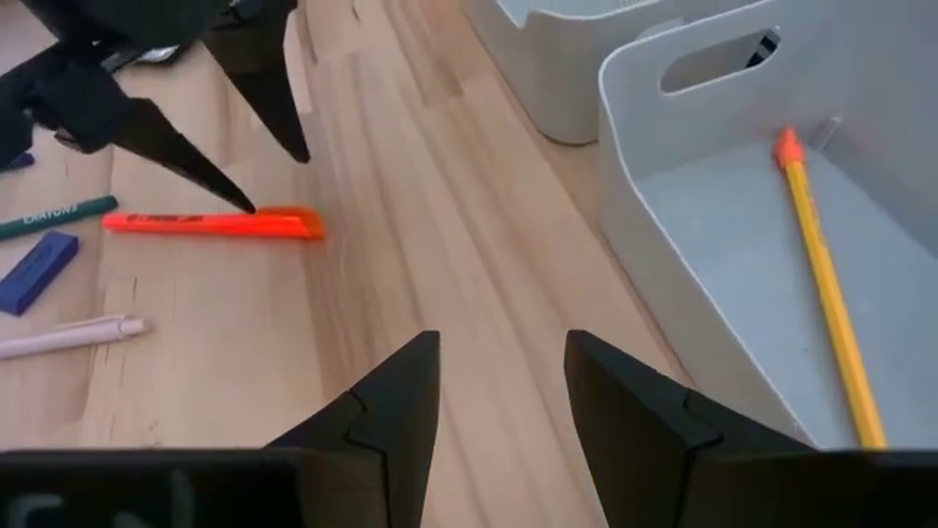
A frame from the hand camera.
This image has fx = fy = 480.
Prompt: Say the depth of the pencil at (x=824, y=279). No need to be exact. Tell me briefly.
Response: The depth is 0.20 metres.

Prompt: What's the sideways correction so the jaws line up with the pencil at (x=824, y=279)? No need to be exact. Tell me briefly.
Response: It comes to 0.14 metres to the right.

